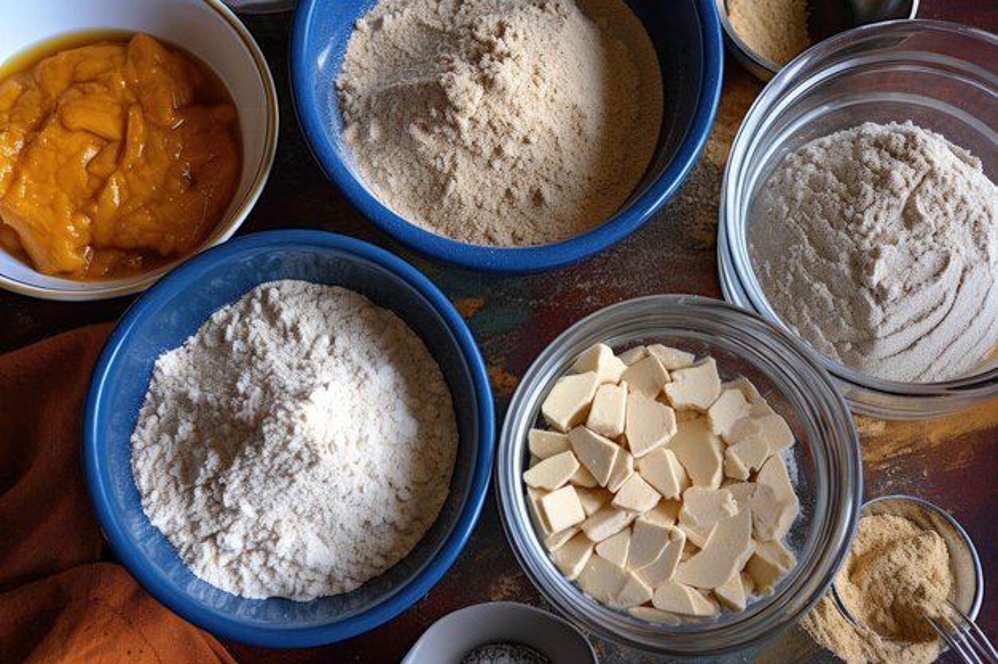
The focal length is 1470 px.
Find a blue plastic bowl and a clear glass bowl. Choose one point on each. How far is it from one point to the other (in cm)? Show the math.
Blue plastic bowl: pixel (176, 327), depth ≈ 64.2 cm
Clear glass bowl: pixel (783, 394), depth ≈ 68.3 cm
Gap in the image plane ≈ 27.5 cm
Depth gap = 68.3 − 64.2 = 4.1 cm
Straight-line distance = √(gap in the image plane² + depth gap²) = √(27.5² + 4.1²) = 27.8 cm
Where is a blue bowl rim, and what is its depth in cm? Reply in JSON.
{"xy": [289, 632], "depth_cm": 60.8}
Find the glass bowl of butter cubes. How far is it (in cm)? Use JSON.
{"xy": [678, 476], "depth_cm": 63.8}
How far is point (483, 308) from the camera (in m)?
0.694
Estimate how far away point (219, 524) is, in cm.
61.3
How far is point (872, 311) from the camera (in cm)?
64.5
